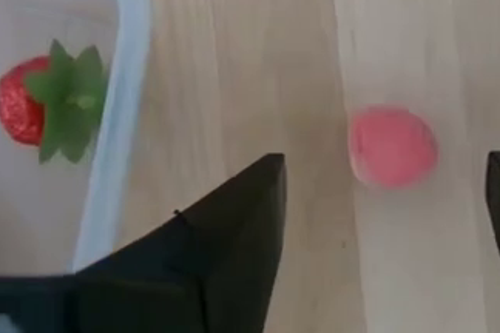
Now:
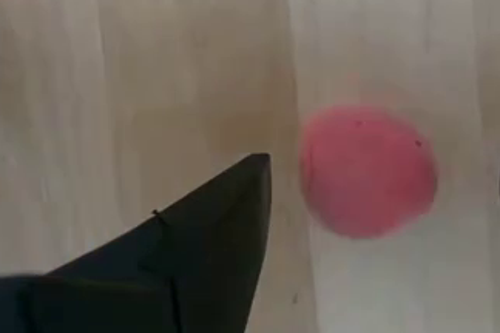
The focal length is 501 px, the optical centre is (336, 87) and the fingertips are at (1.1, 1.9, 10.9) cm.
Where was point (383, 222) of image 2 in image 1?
[404, 181]
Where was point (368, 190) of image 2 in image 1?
[394, 159]
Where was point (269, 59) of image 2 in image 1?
[325, 83]
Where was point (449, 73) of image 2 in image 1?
[443, 86]
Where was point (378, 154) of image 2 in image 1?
[400, 136]
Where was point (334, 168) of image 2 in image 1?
[374, 144]
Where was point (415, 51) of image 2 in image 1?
[421, 74]
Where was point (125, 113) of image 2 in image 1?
[231, 117]
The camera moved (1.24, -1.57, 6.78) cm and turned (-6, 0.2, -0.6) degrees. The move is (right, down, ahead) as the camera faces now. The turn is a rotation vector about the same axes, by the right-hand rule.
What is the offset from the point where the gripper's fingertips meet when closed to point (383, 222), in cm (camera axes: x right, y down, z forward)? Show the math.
Same point in image 1: (404, 181)
Lens distortion: small
Corrected for the turn = (404, 181) rotated by (6, -0.2, 0.6) degrees = (401, 128)
Shift in y = 128 − 222 = -94 px
Pixels from centre = 128 − 87 = 41 px
Depth = (focal length × move down − pixels from centre × move ahead) / shift = (501 × (-1.57) − 41 × 6.78) / (-94) = (-786.57 − 277.98) / (-94) = -1064.55 / (-94) = 11.3 cm
Right of the camera = (x − centre x) × depth / focal length = (383 − 336) × 11.3 / 501 = 1.1 cm
Down from the camera = (y − centre y) × depth / focal length = (222 − 87) × 11.3 / 501 = 3.0 cm
From the fingertips = (right, down, depth) − fingertips = (1.1, 3.0, 11.3) − (1.1, 1.9, 10.9) = (0.0, 1.1, 0.4) cm
Would the fingertips close on that exact spot? maybe
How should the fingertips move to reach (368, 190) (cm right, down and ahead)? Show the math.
Same point in image 1: (394, 159)
Lens distortion: small
Corrected for the turn = (394, 159) rotated by (6, -0.2, 0.6) degrees = (391, 107)
Shift in y = 107 − 190 = -83 px
Pixels from centre = 107 − 87 = 20 px
Depth = (focal length × move down − pixels from centre × move ahead) / shift = (501 × (-1.57) − 20 × 6.78) / (-83) = (-786.57 − 135.6) / (-83) = -922.17 / (-83) = 11.1 cm
Right of the camera = (x − centre x) × depth / focal length = (368 − 336) × 11.1 / 501 = 0.7 cm
Down from the camera = (y − centre y) × depth / focal length = (190 − 87) × 11.1 / 501 = 2.3 cm
From the fingertips = (right, down, depth) − fingertips = (0.7, 2.3, 11.1) − (1.1, 1.9, 10.9) = (-0.4, 0.4, 0.2) cm
Would the fingertips close on that exact spot? yes
